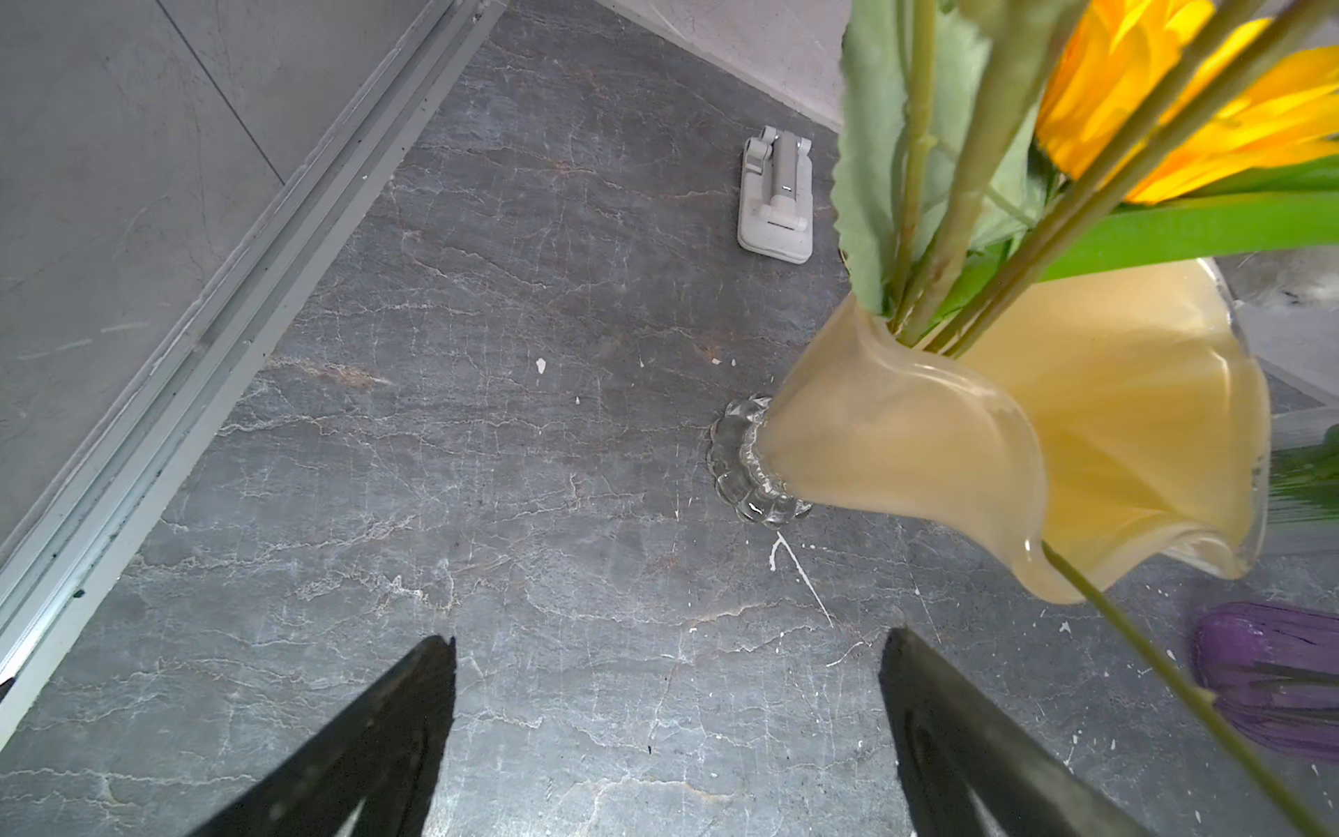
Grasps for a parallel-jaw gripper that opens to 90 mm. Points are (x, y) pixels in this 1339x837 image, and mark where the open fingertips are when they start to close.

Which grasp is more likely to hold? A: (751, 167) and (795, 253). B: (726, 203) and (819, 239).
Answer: B

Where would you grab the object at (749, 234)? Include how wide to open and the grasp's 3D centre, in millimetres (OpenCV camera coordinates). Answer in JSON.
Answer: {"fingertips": [[727, 186], [817, 213]], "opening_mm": 85, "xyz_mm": [92, -163, 409]}

